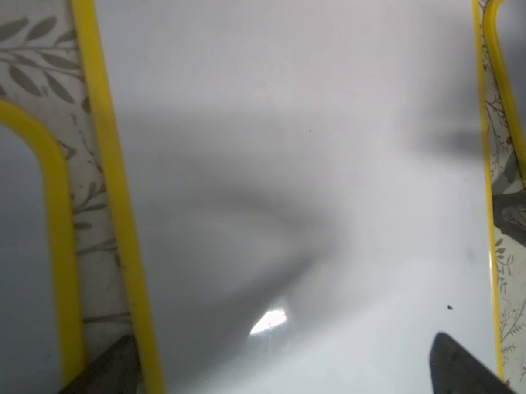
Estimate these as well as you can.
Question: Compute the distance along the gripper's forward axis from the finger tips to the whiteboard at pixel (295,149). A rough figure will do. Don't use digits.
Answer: Five centimetres.

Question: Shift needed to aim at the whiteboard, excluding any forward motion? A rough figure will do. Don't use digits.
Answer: One centimetre to the right and four centimetres up.

